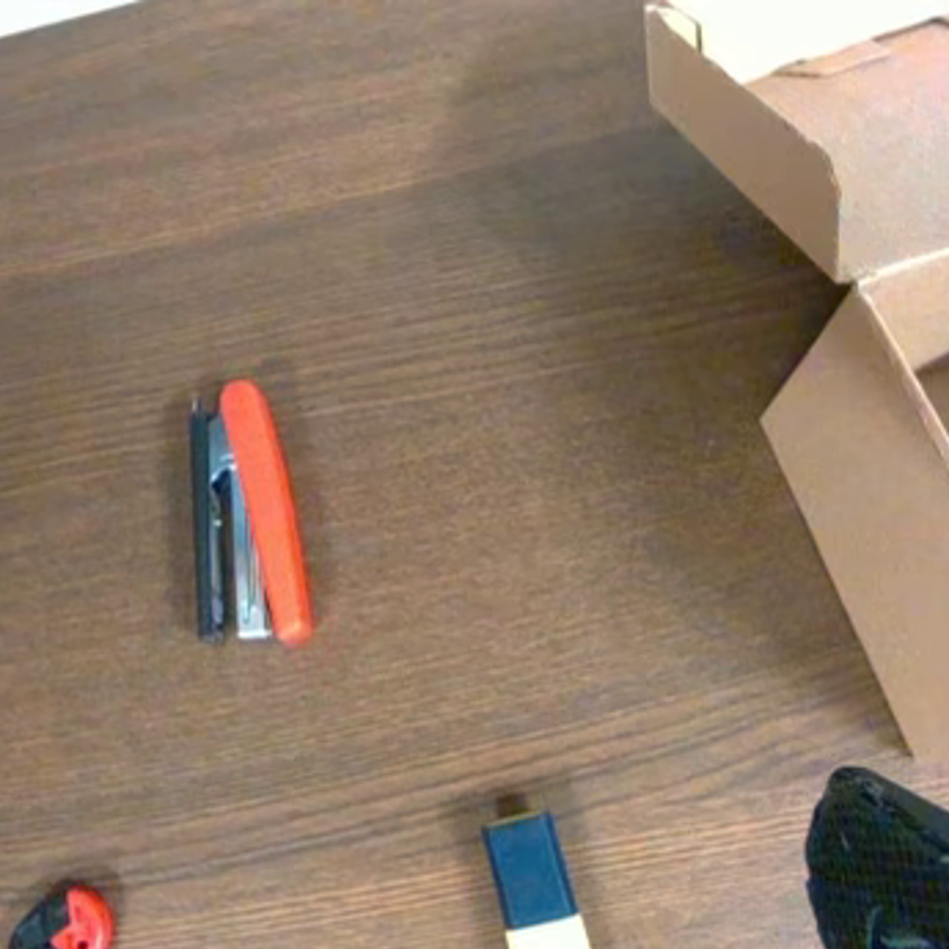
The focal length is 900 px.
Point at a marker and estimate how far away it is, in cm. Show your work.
Position in the image: (543, 922)
Opposite edges: (505, 915), (572, 898)
Apparent size = sqrt((572 - 505)**2 + (915 - 898)**2) = 69 px
Actual size ~ 2.3 cm
Depth = focal length * actual size / apparent size = 900 * 2.3 / 69 = 30.0 cm
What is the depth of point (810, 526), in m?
0.333
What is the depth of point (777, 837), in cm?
30.4
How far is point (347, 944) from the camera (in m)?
0.312
